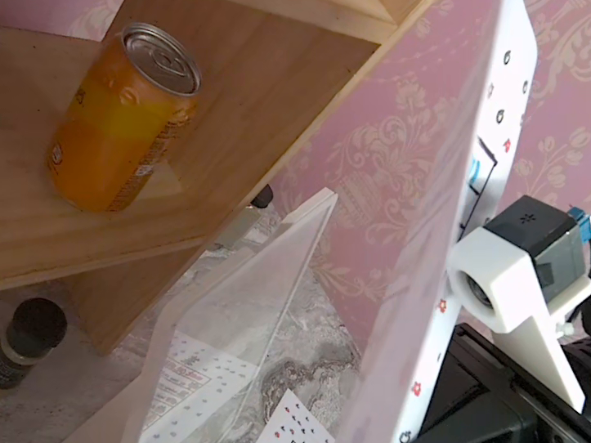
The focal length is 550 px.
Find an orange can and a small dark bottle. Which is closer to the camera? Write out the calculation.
Orange can: at (132, 109), depth ≈ 32.2 cm
Small dark bottle: at (34, 330), depth ≈ 43.6 cm
Depths: 32.2 < 43.6
Closer to the camera: orange can
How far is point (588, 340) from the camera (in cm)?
29.8
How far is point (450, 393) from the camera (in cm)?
26.3
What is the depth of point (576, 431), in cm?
24.1
